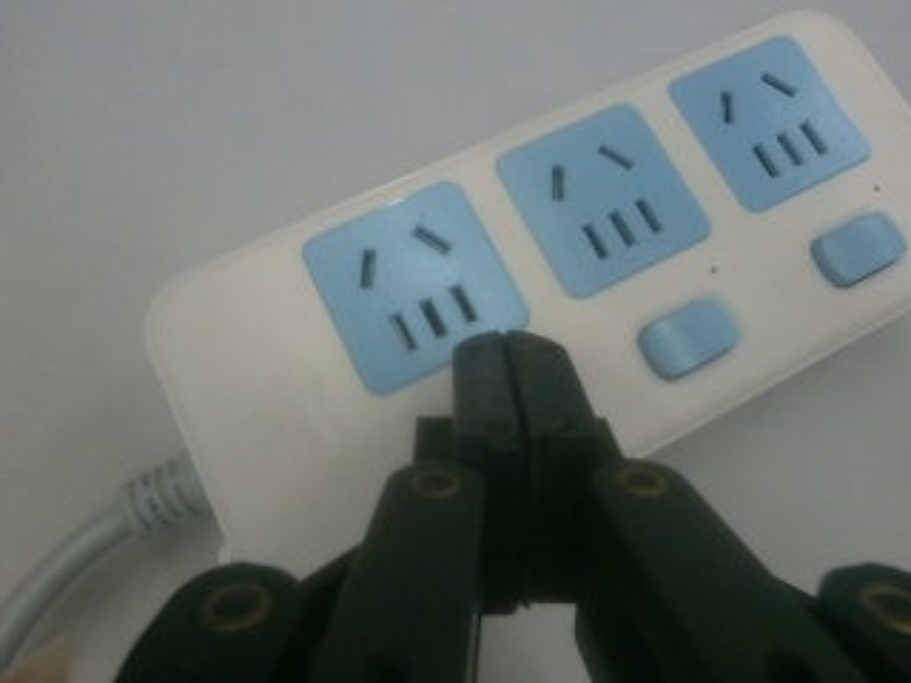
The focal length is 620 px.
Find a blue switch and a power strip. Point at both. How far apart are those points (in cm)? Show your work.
Blue switch: at (690, 334), depth ≈ 11.8 cm
Power strip: at (698, 226), depth ≈ 12.4 cm
Difference across the image ≈ 2.2 cm
Depth difference = 12.4 - 11.8 = 0.6 cm
Distance = √(difference across the image² + depth difference²) = √(2.2² + 0.6²) = 2.3 cm
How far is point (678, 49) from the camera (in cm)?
17.0
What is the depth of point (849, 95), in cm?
13.4
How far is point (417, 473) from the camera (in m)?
0.07
